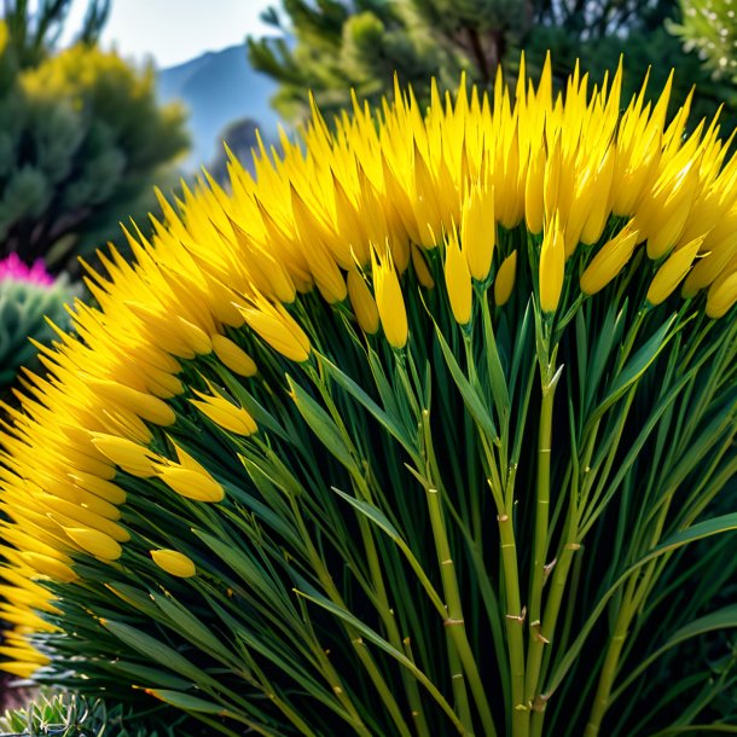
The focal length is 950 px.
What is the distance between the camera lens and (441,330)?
1631mm

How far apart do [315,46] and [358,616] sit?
12.6 m

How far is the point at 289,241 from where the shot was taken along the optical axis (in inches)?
63.1

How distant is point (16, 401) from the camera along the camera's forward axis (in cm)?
343

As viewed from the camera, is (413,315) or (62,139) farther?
(62,139)

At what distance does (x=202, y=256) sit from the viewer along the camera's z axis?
1633 mm

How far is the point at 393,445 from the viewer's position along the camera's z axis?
1.61 meters

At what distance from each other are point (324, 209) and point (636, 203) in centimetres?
52

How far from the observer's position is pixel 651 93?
237 inches

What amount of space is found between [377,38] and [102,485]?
9.08m

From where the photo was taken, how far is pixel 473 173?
1.61 metres

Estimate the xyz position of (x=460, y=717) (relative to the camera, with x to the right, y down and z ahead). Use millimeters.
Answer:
(152, 573, 1562)

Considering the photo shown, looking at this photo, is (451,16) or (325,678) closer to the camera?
(325,678)

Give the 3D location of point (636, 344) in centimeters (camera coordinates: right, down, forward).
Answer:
(46, -4, 165)

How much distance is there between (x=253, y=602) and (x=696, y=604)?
2.60ft

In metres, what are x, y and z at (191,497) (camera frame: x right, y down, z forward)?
(-0.27, 0.19, 1.43)

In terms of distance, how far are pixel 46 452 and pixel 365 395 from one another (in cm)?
66

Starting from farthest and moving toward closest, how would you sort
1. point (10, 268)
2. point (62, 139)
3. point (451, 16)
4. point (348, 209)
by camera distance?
point (62, 139)
point (451, 16)
point (10, 268)
point (348, 209)

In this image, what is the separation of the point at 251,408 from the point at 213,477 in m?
0.15

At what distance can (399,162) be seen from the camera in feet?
5.55

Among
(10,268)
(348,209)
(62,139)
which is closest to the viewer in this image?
(348,209)

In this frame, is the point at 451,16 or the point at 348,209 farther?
the point at 451,16

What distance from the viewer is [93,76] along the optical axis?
12.7m
